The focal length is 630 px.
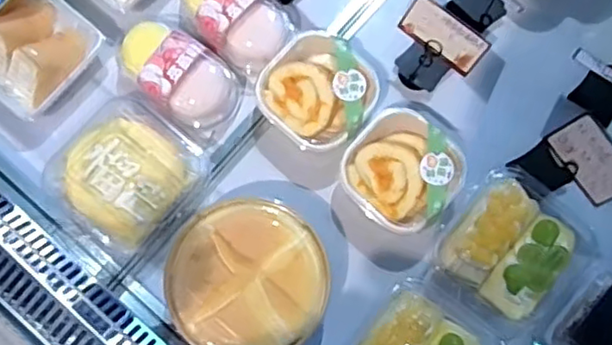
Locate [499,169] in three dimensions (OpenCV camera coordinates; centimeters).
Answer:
(20.7, -0.3, 67.6)

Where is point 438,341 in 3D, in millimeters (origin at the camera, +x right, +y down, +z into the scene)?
(132, 169, 632)

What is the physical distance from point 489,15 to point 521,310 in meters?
0.331

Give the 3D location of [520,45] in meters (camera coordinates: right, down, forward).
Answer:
(0.247, -0.147, 0.729)

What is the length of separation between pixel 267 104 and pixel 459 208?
234mm

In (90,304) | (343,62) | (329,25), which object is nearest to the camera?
(90,304)

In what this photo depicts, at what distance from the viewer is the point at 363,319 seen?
674mm

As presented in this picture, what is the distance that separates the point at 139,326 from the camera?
1.967 ft

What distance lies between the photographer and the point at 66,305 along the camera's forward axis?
58.0 centimetres

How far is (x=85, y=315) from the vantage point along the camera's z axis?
585 millimetres

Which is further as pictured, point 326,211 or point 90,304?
point 326,211

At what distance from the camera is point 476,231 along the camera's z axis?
0.640 meters

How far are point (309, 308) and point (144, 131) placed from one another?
0.249 meters

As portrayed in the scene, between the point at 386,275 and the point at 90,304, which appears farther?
the point at 386,275

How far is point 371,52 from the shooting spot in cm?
71.9

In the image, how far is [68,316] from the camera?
0.576 metres

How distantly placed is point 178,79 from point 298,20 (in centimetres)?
16.5

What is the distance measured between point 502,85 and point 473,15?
8.8cm

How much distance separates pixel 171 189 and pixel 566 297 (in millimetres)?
427

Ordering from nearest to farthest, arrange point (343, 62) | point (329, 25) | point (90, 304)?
point (90, 304), point (343, 62), point (329, 25)

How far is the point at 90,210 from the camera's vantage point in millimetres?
643

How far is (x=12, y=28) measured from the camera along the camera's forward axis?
0.685 meters
